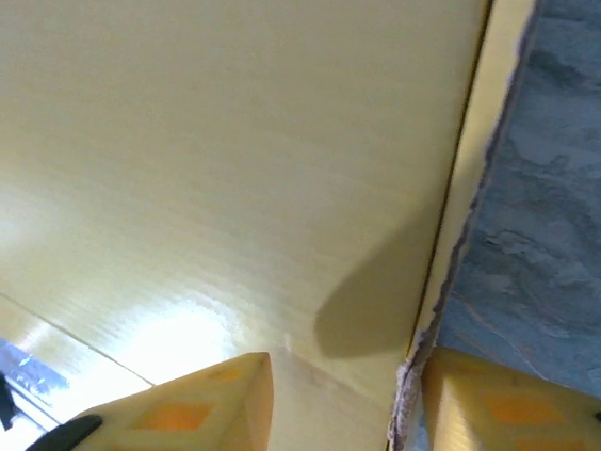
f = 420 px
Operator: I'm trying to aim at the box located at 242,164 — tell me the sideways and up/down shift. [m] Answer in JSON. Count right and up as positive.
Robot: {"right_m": -0.027, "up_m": 0.036}
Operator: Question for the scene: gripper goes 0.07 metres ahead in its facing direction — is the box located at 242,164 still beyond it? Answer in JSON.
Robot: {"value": false}
